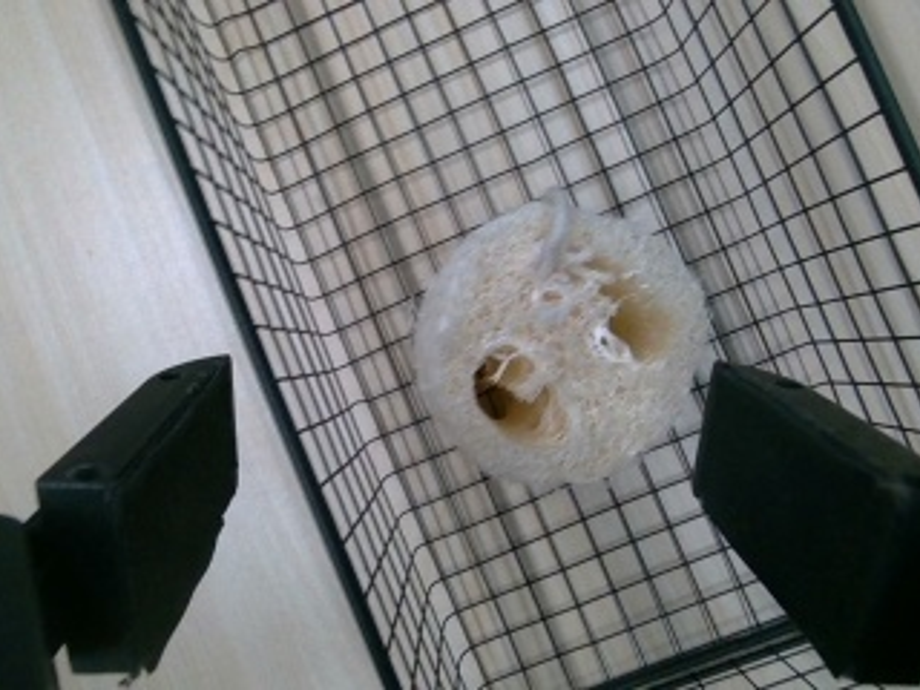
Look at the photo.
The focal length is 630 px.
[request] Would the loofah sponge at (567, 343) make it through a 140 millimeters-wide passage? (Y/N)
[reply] Y
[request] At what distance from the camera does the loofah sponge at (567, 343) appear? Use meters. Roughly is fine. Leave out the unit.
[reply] 0.13
